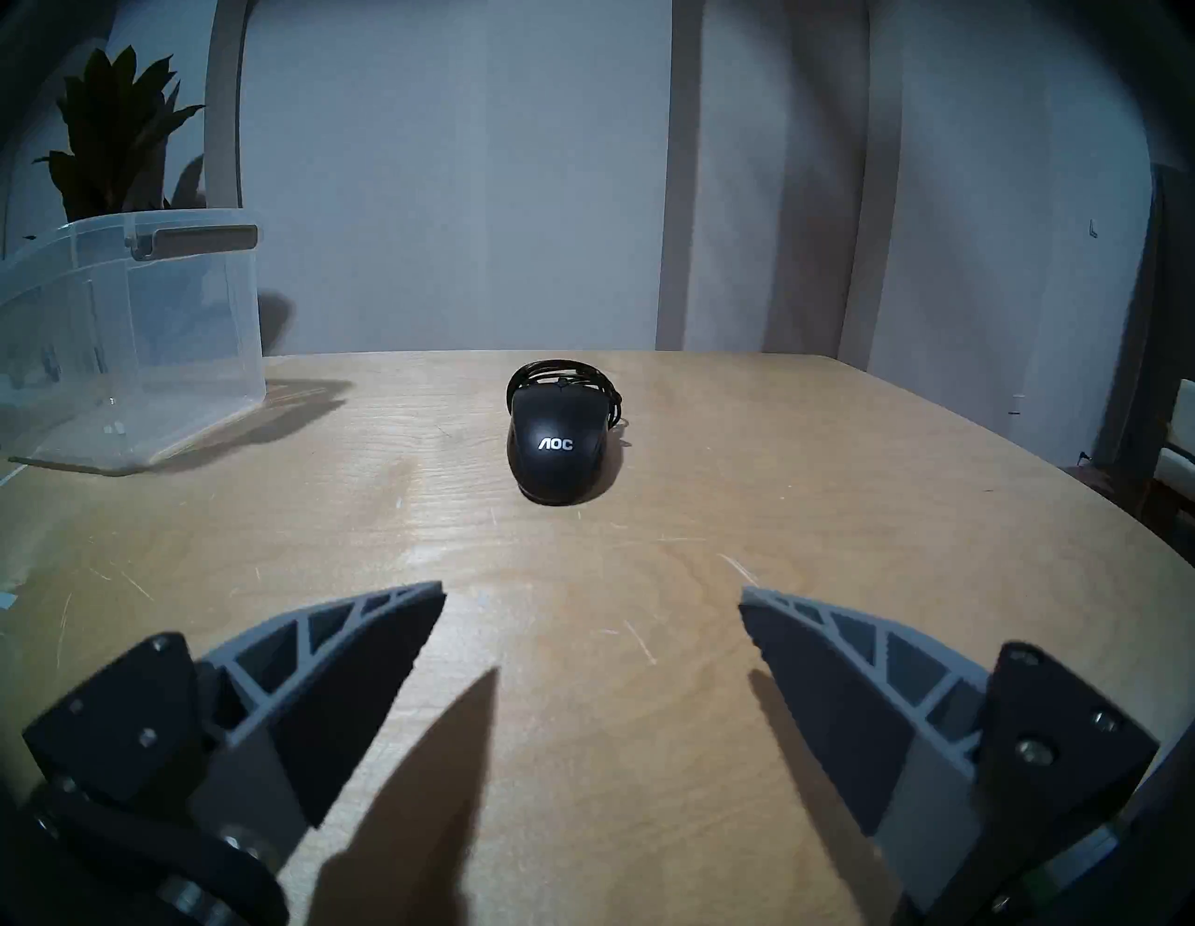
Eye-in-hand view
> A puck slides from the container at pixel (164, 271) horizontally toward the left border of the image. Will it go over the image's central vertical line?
no
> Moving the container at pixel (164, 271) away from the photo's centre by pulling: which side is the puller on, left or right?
left
